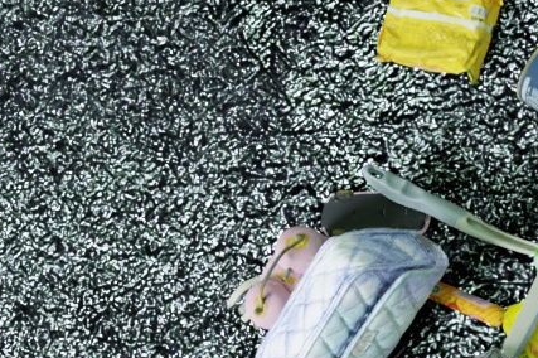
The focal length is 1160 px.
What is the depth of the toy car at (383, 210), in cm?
124.2
